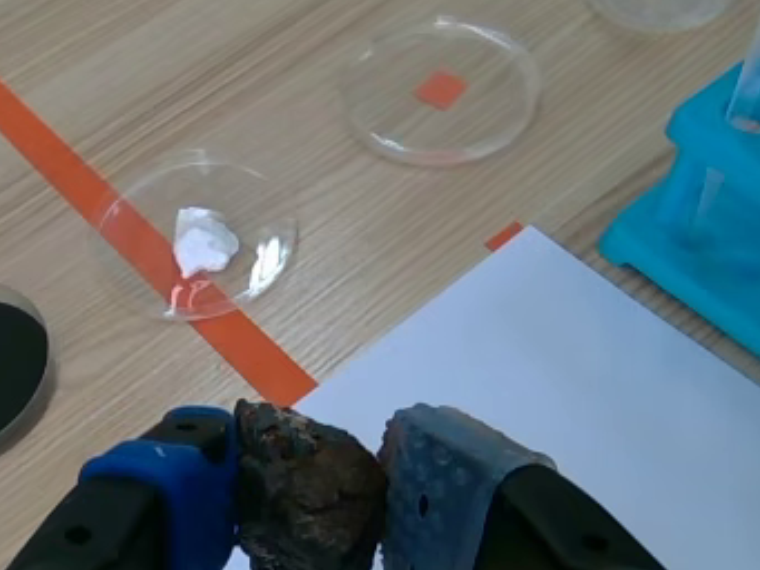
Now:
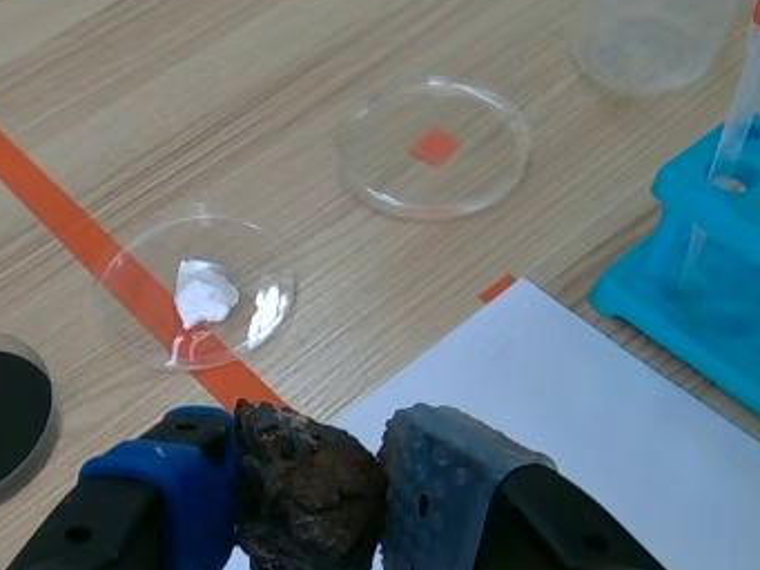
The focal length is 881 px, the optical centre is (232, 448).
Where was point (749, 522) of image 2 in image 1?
[758, 474]
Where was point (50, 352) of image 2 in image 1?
[46, 302]
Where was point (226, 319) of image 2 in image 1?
[225, 268]
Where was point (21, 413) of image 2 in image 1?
[16, 364]
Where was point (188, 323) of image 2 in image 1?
[187, 273]
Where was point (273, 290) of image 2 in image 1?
[274, 239]
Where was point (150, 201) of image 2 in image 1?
[147, 147]
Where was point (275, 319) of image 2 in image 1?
[276, 268]
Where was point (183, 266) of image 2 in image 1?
[182, 213]
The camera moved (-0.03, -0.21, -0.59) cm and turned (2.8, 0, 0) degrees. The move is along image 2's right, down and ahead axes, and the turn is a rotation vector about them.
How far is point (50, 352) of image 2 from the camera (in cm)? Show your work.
In image 1: (46, 302)
Lens distortion: small
Corrected for the turn = (46, 302) rotated by (-2.8, 0, 0) degrees = (47, 346)
Disparity in y = 346 - 352 = -6 px, too small to triangulate
Depth by eye ≈ 38.9 cm
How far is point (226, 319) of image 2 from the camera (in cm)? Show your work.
In image 1: (225, 268)
Lens distortion: small
Corrected for the turn = (225, 268) rotated by (-2.8, 0, 0) degrees = (225, 312)
Disparity in y = 312 - 319 = -7 px, too small to triangulate
Depth by eye ≈ 38.5 cm
